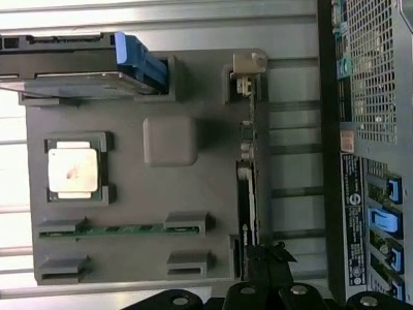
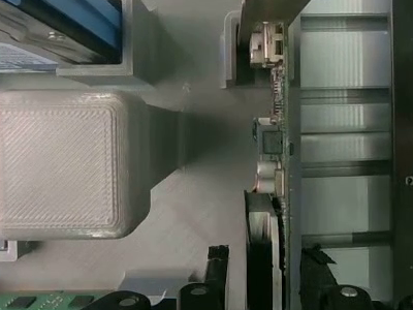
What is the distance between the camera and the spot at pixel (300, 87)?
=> roughly 21.7 cm
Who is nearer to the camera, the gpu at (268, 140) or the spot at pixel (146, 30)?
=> the gpu at (268, 140)
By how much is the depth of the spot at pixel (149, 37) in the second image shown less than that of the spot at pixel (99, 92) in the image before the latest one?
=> 11.3 cm
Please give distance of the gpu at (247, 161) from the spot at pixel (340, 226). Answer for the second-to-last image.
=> roughly 12.1 cm
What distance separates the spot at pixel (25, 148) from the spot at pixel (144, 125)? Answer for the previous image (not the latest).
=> roughly 20.4 cm
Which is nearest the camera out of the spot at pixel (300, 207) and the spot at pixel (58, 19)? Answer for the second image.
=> the spot at pixel (58, 19)
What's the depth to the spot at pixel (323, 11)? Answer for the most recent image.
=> roughly 21.2 cm
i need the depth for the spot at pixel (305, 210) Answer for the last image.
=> roughly 22.2 cm
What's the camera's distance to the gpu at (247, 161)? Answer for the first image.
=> roughly 30.2 cm
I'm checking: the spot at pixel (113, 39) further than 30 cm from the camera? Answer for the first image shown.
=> nope
